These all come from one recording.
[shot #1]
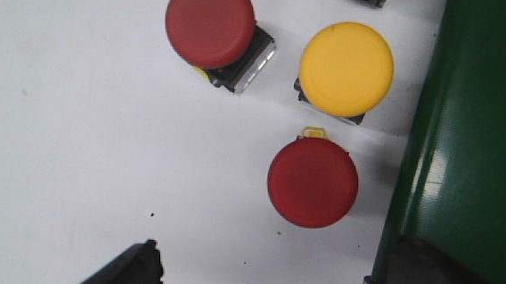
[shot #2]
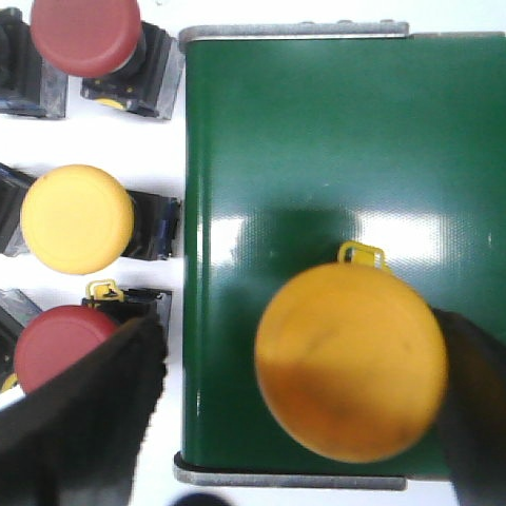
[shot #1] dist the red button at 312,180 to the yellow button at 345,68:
48 millimeters
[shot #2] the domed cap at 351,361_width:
41 millimeters
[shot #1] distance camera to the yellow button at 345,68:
177 millimeters
